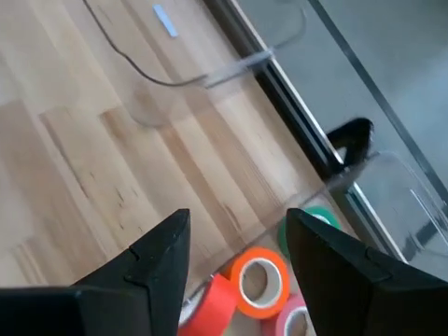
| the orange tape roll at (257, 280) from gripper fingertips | 21.4 centimeters |
